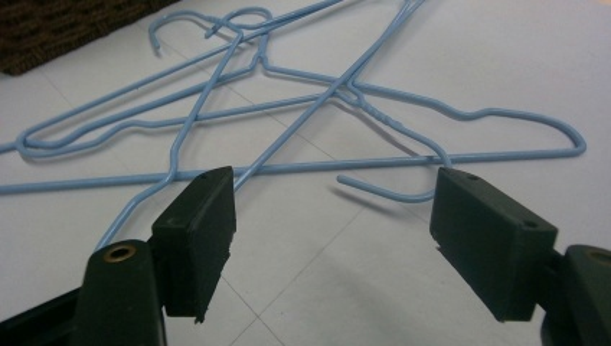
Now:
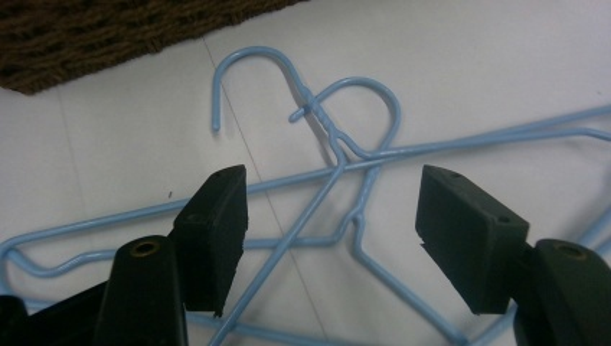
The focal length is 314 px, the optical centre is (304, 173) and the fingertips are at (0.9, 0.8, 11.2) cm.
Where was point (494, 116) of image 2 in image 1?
out of view
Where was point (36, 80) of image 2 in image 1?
[23, 60]
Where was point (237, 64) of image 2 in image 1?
[161, 26]
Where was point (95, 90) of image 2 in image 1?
[68, 62]
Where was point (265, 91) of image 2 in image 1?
[185, 32]
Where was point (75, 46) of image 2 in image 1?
[49, 30]
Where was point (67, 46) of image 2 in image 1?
[43, 30]
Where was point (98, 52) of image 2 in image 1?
[65, 34]
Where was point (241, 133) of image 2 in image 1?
[176, 51]
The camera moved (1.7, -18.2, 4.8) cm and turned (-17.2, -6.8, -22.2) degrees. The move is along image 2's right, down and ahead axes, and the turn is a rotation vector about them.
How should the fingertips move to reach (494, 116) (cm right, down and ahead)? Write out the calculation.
Same point in image 1: out of view, so can't triangulate
Estimated depth: about 18.5 cm
Right of the camera: about 11.4 cm
Down from the camera: about -3.4 cm
From the fingertips = (right, down, depth) - fingertips = (11.4, -3.4, 18.5) - (0.9, 0.8, 11.2) = (10.5, -4.2, 7.3) cm
Would closing now pinch that exact spot? no
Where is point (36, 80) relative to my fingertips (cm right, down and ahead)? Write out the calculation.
Same point in image 1: (23, 60)
Lens distortion: small
With the camera's turn undone = (23, 60) rotated by (17.2, 6.8, 22.2) degrees = (118, -156)
Parallax in y = -156 - 80 = -236 px
Pixels from centre = -156 - 173 = -329 px
Depth = (focal length * move down - pixels from centre * move ahead) / parallax = (314 * (-18.2) - (-329) * 4.8) / (-236) = (-5714.8 - (-1579.2)) / (-236) = -4135.6 / (-236) = 17.5 cm
Right of the camera: about -15.1 cm
Down from the camera: about -5.3 cm
From the fingertips = (right, down, depth) - fingertips = (-15.1, -5.3, 17.5) - (0.9, 0.8, 11.2) = (-16.0, -6.1, 6.3) cm
Would closing now pinch that exact spot? no
